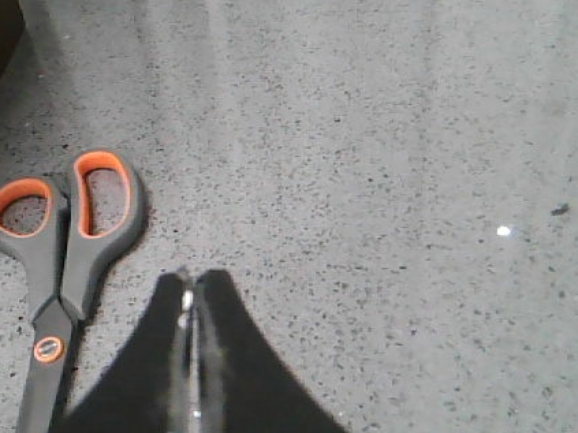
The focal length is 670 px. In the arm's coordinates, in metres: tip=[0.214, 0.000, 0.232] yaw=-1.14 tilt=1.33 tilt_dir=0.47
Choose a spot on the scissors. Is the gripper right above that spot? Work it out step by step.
Scissors: at (63, 257)
Going straight down, the gripper lands: below the picture
Error right in the picture ≈ -0.075 m
Error up in the picture ≈ 0.134 m
Picture right, in the arm's axes = (cos(yaw), sin(yaw)) = (cos(-1.14), sin(-1.14)) = (0.418, -0.909)
Picture up, in the arm's axes = (-sin(yaw), cos(yaw)) = (0.909, 0.418)
Move = error right * picture right + error up * picture up = -0.075 * (0.418, -0.909) + 0.134 * (0.909, 0.418) = (0.090, 0.124) m
Target = tip + move = (0.214, 0.000) + (0.090, 0.124) = (0.304, 0.124) m
Distance to move = sqrt(0.090^2 + 0.124^2) = 0.153 m
Lined up (within 0.02 m)? 0.153 >= 0.02, so no
